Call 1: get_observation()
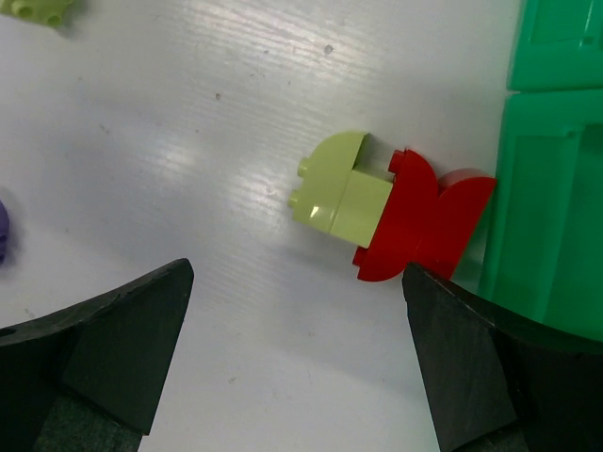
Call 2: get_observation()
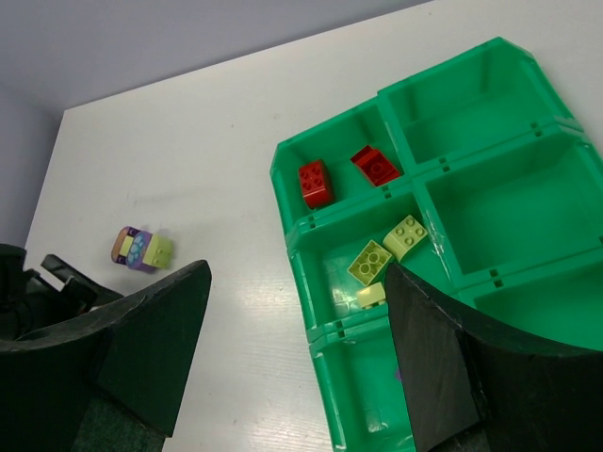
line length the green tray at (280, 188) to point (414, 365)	15.7 inches
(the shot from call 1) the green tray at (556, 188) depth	5.1 inches
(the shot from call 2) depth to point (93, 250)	26.2 inches
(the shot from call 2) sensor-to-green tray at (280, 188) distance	19.3 inches
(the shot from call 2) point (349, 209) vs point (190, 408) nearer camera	point (349, 209)
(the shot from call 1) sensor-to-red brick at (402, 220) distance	6.3 inches
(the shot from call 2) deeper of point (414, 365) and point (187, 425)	point (187, 425)
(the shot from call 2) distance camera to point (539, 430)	2.1 inches
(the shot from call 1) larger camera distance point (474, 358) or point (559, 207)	point (559, 207)
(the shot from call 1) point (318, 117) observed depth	7.3 inches
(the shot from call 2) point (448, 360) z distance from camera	3.1 inches
